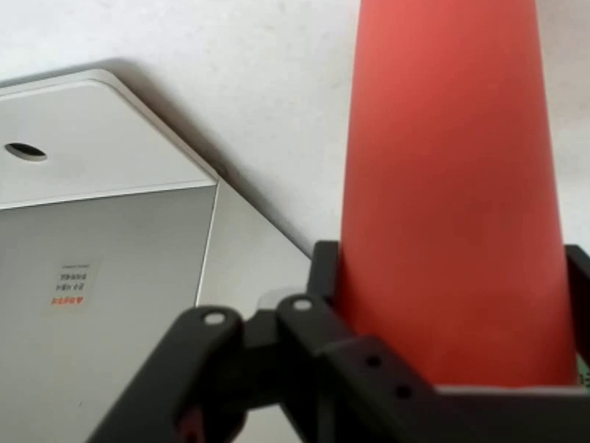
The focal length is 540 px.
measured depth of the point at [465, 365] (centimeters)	12
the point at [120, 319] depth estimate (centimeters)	31
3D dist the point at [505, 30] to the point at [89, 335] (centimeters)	27
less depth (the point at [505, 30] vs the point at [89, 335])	point at [505, 30]
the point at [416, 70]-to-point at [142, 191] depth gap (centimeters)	19
